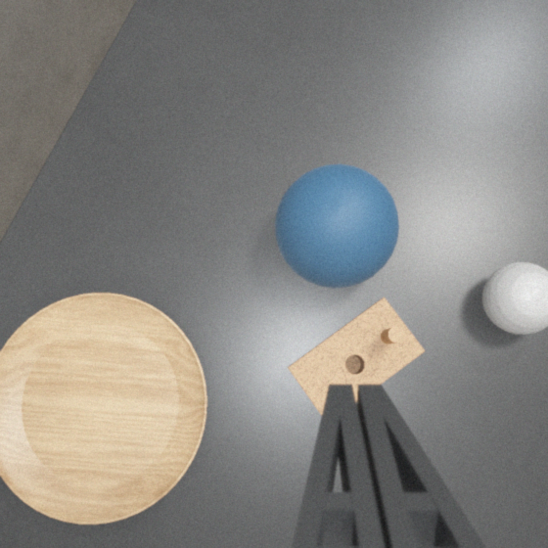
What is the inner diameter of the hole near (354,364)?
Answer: 0.011 m
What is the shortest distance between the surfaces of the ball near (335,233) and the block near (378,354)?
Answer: 0.014 m
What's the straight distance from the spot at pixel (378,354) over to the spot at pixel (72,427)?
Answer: 0.190 m
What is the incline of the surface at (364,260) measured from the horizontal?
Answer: 51°
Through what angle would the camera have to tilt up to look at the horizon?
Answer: 81°
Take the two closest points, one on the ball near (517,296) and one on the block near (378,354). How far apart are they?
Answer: 0.045 m
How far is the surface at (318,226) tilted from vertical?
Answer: 67°
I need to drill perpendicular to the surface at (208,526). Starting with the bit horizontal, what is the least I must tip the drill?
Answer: 90°
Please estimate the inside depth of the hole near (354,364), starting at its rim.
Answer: 0.018 m
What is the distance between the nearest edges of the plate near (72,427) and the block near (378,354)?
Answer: 0.050 m
